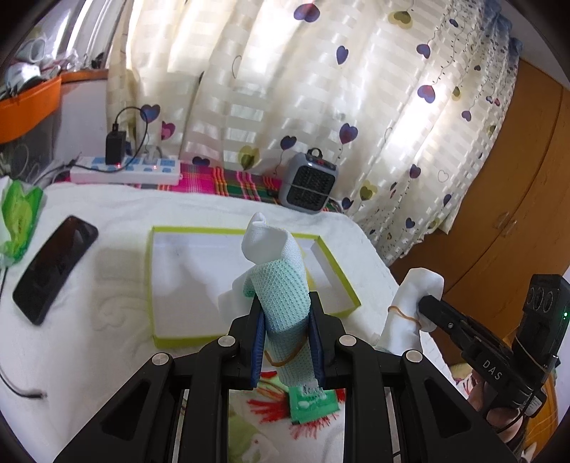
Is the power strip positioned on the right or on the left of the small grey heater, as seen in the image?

left

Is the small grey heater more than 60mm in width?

yes

